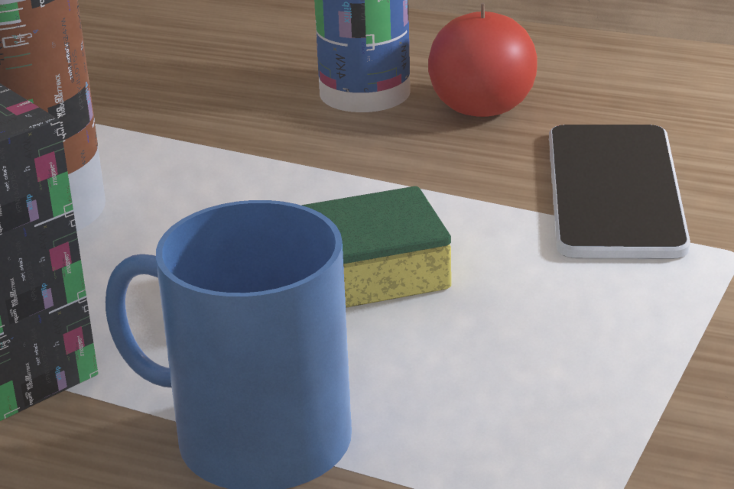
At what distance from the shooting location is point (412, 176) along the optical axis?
1.007m

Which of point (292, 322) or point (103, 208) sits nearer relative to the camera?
point (292, 322)

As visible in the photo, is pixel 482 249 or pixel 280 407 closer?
pixel 280 407

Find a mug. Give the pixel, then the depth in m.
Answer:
(248,347), 0.700 m

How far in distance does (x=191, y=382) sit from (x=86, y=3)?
2.074ft

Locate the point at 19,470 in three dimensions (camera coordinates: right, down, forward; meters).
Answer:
(-0.170, 0.111, 0.764)

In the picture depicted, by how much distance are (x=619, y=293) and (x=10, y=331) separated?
0.337 m

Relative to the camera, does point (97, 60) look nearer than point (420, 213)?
No

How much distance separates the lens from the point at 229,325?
69.5cm

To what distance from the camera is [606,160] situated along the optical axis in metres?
0.998

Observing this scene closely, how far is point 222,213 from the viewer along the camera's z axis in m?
0.757

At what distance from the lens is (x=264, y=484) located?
0.741 m

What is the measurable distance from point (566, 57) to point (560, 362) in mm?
389

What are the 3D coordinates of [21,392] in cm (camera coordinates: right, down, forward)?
(-17.7, 7.6, 80.0)

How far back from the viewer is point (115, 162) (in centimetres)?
103.8

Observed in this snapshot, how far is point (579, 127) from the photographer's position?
1.040 meters

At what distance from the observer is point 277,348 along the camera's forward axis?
0.703 m

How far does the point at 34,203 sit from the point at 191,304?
11.5 centimetres
